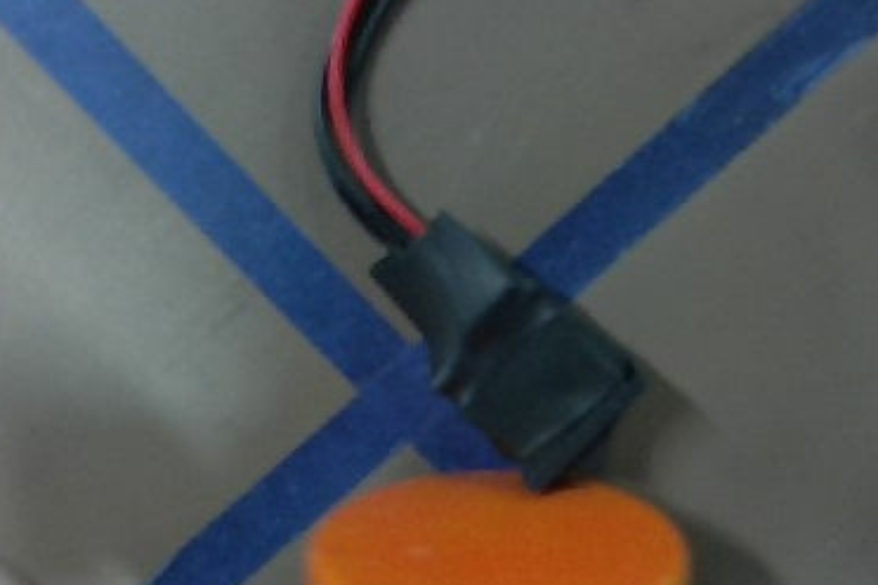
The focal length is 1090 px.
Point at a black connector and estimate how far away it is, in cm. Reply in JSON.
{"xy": [534, 373], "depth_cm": 14.1}
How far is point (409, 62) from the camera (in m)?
0.15
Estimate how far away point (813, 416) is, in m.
0.16
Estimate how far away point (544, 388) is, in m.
0.14
